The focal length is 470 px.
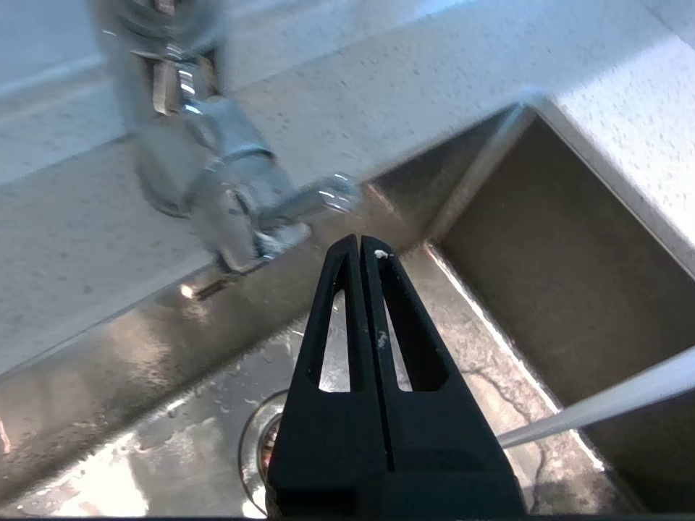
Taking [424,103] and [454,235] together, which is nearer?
[424,103]

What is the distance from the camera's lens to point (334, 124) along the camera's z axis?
0.949 ft

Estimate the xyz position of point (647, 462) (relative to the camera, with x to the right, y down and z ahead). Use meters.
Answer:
(0.257, 0.173, 0.413)

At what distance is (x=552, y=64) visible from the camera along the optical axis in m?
0.351

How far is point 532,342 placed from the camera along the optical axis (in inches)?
18.06

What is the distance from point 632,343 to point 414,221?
19.4 centimetres

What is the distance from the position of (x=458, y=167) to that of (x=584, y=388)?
0.230 meters

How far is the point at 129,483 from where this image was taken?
377mm

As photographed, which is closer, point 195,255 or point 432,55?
point 195,255

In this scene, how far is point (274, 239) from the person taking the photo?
173mm

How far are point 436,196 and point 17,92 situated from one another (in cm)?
30.5

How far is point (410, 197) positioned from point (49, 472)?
361mm

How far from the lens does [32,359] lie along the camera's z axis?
20.7 cm

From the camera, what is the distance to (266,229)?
0.549ft

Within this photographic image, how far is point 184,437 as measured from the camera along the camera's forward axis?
15.78 inches

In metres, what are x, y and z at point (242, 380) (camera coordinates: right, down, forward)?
(-0.097, 0.111, 0.429)

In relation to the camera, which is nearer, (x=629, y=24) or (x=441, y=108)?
(x=441, y=108)
